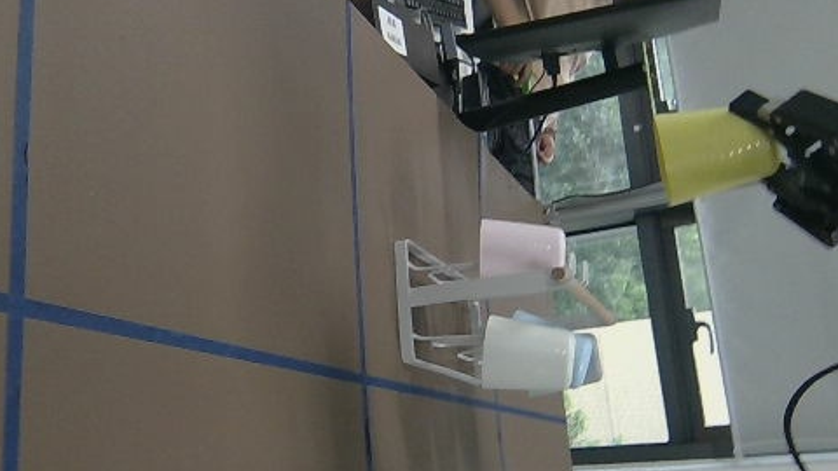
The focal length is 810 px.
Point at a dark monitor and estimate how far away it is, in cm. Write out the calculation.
Pixel: (629, 21)
Edge pixels: (468, 53), (720, 3)
Size in pixels = √((720 - 468)² + (53 - 3)²) = 257 px
Real size ≈ 32.0 cm
Depth = focal length · real size / size in pixels = 810 · 32.0 / 257 = 100.9 cm
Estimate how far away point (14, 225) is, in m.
0.413
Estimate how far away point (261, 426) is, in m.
0.583
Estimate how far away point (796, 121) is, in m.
0.659
